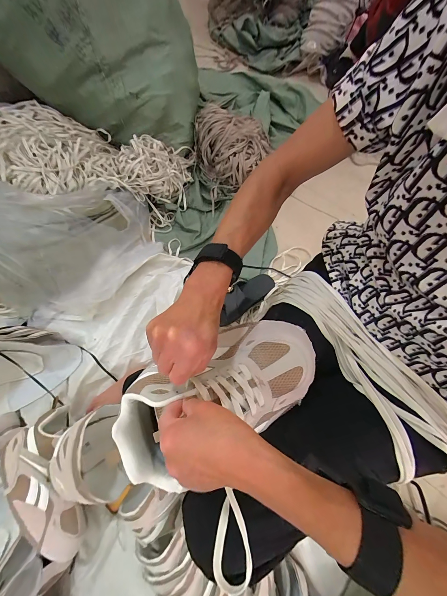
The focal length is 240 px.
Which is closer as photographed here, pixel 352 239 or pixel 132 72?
pixel 352 239

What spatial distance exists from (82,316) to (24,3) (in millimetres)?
734

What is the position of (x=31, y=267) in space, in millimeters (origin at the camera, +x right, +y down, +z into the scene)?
(-478, -76, 597)

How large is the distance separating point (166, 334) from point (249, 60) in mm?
1420

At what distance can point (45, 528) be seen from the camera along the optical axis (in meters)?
0.44

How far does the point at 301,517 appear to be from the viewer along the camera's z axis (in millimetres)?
160

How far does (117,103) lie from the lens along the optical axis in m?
0.70

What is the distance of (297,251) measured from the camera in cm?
80.6

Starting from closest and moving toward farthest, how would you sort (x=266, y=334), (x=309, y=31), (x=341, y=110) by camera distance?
(x=341, y=110), (x=266, y=334), (x=309, y=31)

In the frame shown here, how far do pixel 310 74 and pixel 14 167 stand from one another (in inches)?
49.16

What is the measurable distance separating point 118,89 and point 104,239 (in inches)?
16.87

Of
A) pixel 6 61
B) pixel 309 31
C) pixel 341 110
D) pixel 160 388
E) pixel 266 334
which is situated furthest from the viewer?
pixel 309 31

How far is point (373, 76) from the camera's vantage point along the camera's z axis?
20.3 cm

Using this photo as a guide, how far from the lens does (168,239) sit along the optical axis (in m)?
0.82

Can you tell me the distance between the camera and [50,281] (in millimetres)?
648

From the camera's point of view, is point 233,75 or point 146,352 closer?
point 146,352

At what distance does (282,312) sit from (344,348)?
10.2 cm

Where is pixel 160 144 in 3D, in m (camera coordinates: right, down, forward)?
(-0.206, -0.498, 0.776)

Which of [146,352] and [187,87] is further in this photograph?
[187,87]

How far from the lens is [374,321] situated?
1.040 ft

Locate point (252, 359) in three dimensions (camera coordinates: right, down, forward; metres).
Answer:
(0.038, 0.080, 0.312)

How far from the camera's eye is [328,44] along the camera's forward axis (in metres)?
1.05

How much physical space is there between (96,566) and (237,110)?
1440 mm
